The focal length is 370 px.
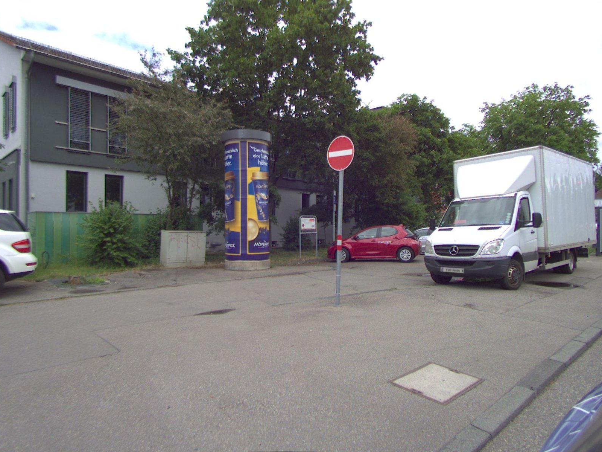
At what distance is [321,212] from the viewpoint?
72.3ft

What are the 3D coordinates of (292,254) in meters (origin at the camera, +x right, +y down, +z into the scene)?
(-0.38, 1.28, 17.22)

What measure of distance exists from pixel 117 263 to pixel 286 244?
399 inches

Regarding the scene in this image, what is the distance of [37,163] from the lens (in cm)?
1394

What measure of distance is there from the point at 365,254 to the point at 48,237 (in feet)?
37.6

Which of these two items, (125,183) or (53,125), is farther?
(125,183)

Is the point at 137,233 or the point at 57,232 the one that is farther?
the point at 137,233

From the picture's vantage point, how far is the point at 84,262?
1165 centimetres

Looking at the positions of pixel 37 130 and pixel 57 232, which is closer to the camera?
pixel 57 232

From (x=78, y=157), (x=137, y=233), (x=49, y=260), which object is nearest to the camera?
(x=49, y=260)

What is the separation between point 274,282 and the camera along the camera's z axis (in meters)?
9.31

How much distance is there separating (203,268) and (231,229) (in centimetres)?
144

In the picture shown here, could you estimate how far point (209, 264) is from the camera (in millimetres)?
12984

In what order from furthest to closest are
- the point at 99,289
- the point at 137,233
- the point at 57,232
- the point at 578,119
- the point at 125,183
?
1. the point at 578,119
2. the point at 125,183
3. the point at 137,233
4. the point at 57,232
5. the point at 99,289

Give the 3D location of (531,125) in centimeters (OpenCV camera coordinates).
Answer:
(2485, -1040, 4126)

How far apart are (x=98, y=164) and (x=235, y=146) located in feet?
25.5

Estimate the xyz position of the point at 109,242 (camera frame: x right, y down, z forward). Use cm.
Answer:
(-583, 49, 1115)

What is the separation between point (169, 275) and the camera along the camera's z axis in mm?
10037

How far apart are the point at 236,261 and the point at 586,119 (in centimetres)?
4824

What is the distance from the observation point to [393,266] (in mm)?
13142

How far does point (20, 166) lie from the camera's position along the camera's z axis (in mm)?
13526

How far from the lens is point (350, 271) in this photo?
11.4m

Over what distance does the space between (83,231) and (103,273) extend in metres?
2.62
